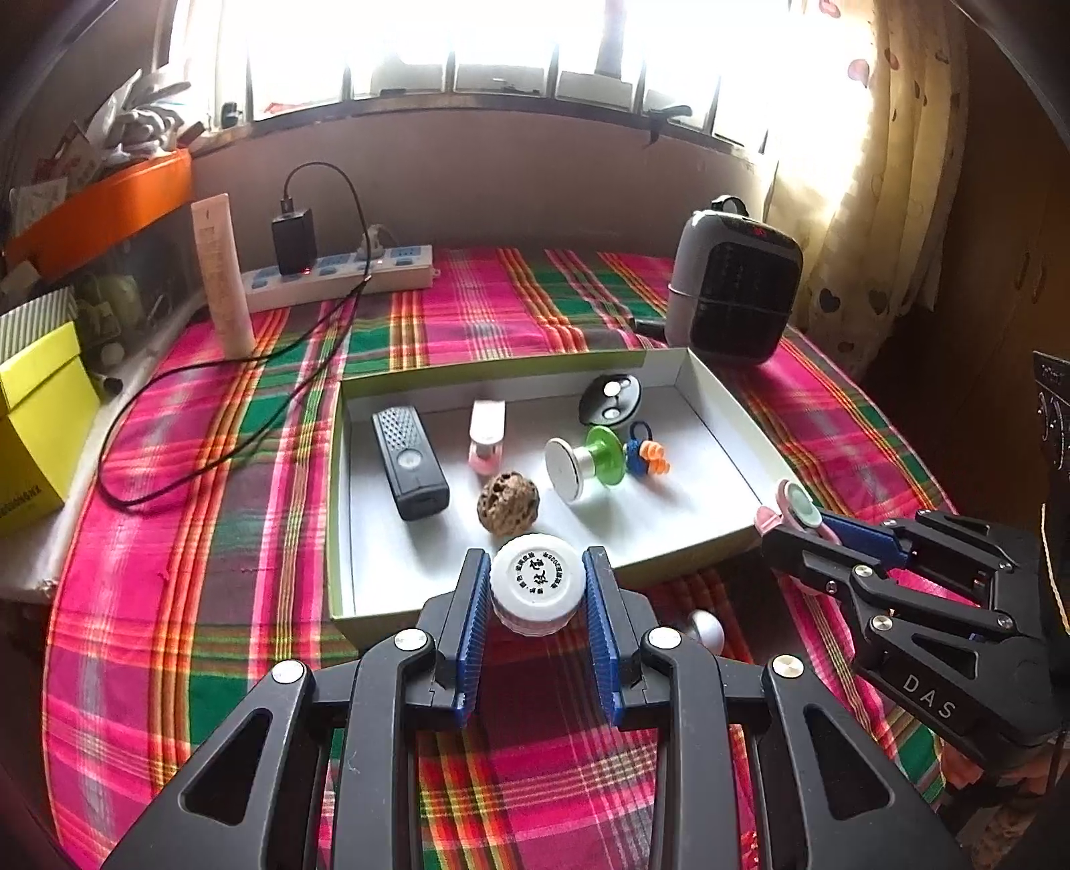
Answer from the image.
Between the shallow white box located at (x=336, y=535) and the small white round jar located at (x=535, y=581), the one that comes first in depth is the small white round jar.
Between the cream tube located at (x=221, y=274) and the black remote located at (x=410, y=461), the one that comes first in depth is the black remote.
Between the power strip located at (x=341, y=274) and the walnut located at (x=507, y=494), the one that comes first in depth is the walnut.
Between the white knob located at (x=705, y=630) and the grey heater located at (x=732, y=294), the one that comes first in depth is the white knob.
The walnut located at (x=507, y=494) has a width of 3.1 cm.
